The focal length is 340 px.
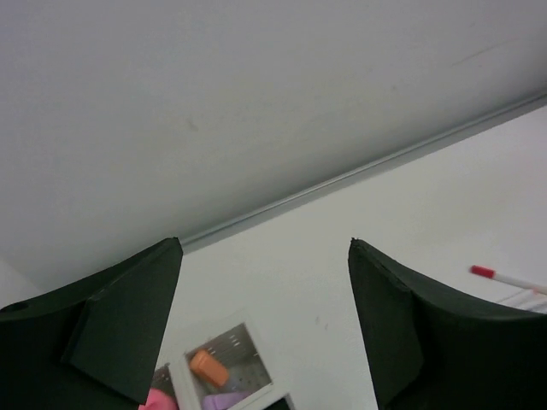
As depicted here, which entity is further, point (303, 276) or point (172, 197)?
point (172, 197)

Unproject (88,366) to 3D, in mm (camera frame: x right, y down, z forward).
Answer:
(-45, 39, 79)

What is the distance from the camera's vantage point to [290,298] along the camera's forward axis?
0.536 metres

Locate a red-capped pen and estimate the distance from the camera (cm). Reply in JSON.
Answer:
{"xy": [504, 277], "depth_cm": 50.8}

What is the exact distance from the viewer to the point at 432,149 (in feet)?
2.436

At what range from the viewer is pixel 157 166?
56.3 cm

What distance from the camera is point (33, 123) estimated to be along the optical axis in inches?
17.75

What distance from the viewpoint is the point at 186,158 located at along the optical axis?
576mm

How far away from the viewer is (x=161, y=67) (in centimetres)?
46.9

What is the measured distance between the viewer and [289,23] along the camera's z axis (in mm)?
499

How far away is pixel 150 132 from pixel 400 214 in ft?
1.493

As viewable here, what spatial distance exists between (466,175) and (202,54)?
1.770 ft

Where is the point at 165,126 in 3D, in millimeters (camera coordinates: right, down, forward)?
(-176, -124, 527)

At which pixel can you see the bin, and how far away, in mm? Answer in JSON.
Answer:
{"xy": [181, 376], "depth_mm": 353}

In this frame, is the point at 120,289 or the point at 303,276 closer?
the point at 120,289

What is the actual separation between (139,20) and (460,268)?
1.924 feet

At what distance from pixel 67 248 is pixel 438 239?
65.4cm

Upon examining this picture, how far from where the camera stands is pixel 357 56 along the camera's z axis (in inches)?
22.84

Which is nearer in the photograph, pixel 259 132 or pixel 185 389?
pixel 185 389
